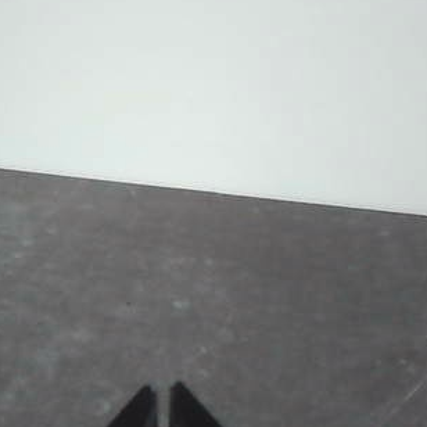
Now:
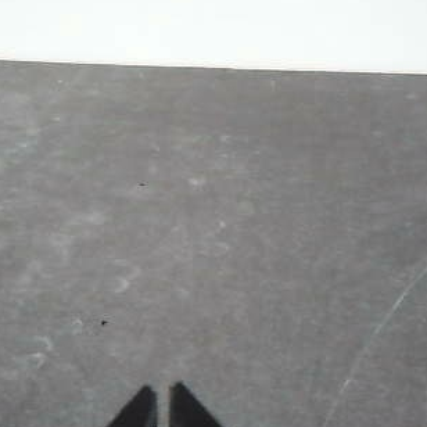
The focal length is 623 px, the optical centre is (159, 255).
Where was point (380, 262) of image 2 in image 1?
[351, 400]
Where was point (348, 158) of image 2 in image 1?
[324, 291]
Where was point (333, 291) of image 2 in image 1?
out of view
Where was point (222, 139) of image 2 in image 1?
[206, 263]
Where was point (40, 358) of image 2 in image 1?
out of view
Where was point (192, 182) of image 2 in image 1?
[176, 304]
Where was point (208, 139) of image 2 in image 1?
[193, 262]
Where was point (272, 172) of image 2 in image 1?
[252, 300]
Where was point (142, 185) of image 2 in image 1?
[128, 304]
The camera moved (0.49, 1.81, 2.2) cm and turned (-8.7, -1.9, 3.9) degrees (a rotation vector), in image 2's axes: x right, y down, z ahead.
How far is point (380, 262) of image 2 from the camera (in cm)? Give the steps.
In image 1: (351, 400)
Lens distortion: small
With the camera's turn undone = (351, 400) rotated by (8.7, 1.9, -3.9) degrees = (376, 290)
Parallax in y = 290 - 262 = 28 px
Pixels from centre = 290 - 255 = 35 px
Depth = (focal length · move down - pixels from centre · move ahead) / parallax = (623 · 1.81 - 35 · 2.2) / 28 = (1127.63 - 77) / 28 = 1050.63 / 28 = 37.5 cm
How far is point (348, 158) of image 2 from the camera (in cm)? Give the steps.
In image 1: (324, 291)
Lens distortion: small
With the camera's turn undone = (324, 291) rotated by (8.7, 1.9, -3.9) degrees = (346, 184)
Parallax in y = 184 - 158 = 26 px
Pixels from centre = 184 - 255 = -71 px
Depth = (focal length · move down - pixels from centre · move ahead) / parallax = (623 · 1.81 - (-71) · 2.2) / 26 = (1127.63 - (-156.2)) / 26 = 1283.83 / 26 = 49.4 cm
